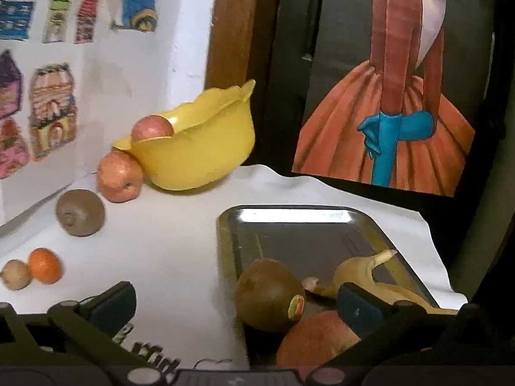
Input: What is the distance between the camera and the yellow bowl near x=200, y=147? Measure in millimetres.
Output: Approximately 376 millimetres.
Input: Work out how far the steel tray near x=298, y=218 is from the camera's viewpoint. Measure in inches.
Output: The steel tray near x=298, y=218 sits about 16.2 inches away.
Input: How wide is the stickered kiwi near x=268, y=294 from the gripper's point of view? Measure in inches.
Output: The stickered kiwi near x=268, y=294: about 2.0 inches.
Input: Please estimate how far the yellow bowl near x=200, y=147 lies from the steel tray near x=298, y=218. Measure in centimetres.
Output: Somewhere around 15.6 centimetres.
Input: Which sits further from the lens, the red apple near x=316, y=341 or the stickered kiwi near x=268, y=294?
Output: The stickered kiwi, by depth.
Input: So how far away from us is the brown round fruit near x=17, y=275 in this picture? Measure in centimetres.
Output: The camera is 22.1 centimetres from the brown round fruit near x=17, y=275.
